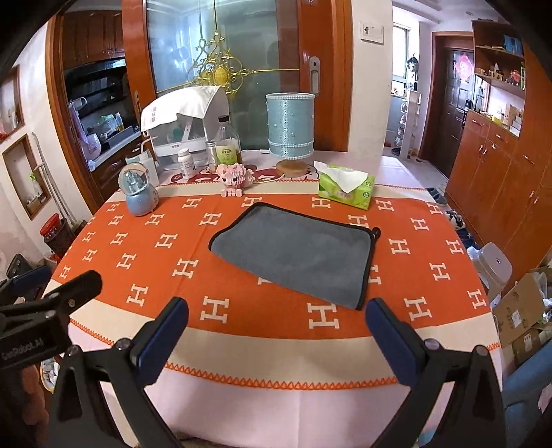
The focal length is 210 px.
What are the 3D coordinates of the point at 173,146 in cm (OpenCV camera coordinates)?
(-37.9, -33.1, 65.5)

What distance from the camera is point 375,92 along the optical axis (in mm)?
591

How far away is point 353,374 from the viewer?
237mm

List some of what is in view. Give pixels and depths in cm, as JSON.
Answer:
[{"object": "towel", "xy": [297, 252], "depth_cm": 39.8}]

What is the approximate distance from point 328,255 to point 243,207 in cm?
25.0

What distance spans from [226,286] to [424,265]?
39.8 centimetres

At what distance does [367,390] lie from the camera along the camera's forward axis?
21.5 cm

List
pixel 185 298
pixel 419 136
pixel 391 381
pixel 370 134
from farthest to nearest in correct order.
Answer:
pixel 419 136
pixel 370 134
pixel 185 298
pixel 391 381

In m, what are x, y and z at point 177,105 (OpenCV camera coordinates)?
(-0.325, -0.434, 0.540)

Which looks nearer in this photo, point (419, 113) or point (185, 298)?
point (185, 298)

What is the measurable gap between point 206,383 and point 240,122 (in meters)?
0.868

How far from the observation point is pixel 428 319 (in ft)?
0.902

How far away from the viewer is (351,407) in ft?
0.660

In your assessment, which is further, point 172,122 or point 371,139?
point 371,139

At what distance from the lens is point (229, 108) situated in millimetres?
717

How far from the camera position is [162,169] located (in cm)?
75.2

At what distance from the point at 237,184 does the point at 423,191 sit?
1.904 feet

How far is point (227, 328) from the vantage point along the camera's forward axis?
0.301 metres
